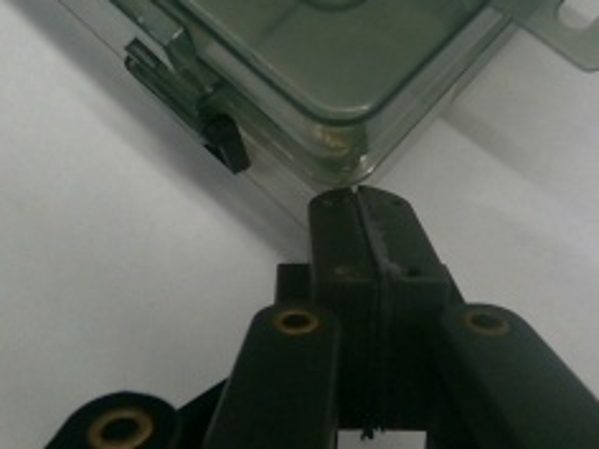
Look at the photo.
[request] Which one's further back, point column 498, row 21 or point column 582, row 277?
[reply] point column 582, row 277
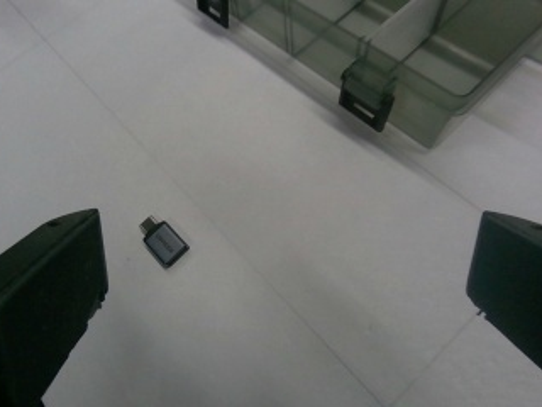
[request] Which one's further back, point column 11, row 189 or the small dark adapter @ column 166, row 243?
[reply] point column 11, row 189
